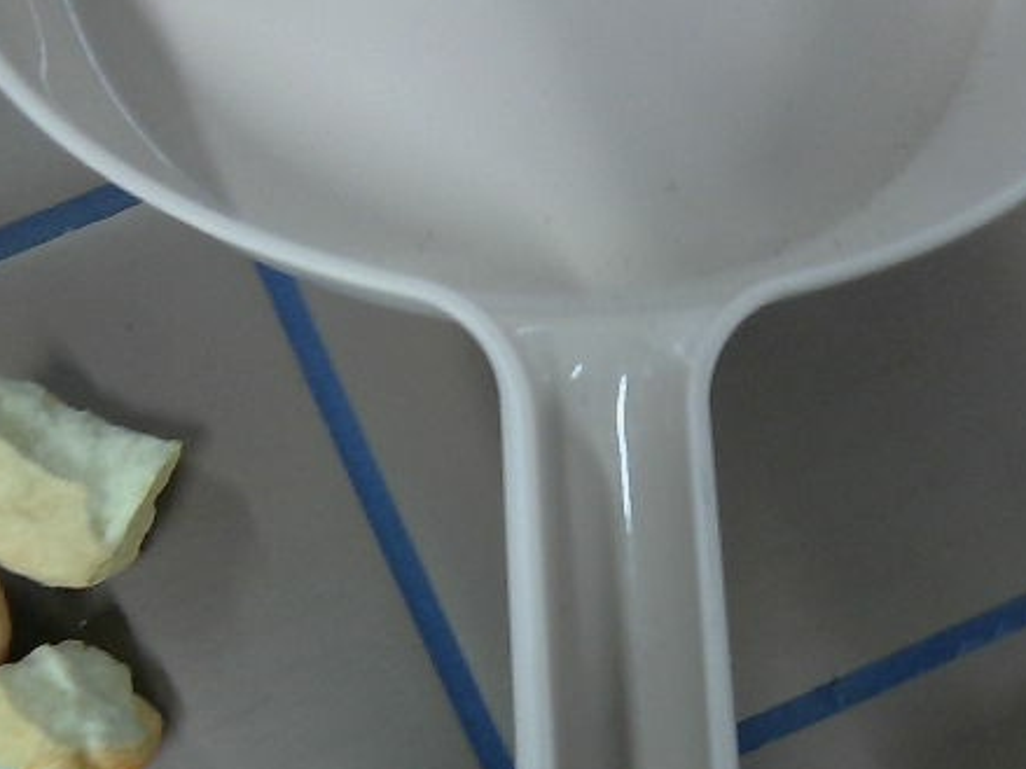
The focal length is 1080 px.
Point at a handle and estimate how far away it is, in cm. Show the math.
Pixel: (625, 732)
Edge pixels: (515, 701), (730, 688)
Size in the image = √((730 - 515)² + (701 - 688)²) = 215 px
True size ≈ 2.8 cm
Distance from the camera = focal length × true size / size in the image = 1080 × 2.8 / 215 = 14.1 cm
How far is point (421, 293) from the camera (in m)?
0.158
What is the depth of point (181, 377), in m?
0.340
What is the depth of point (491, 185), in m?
0.212
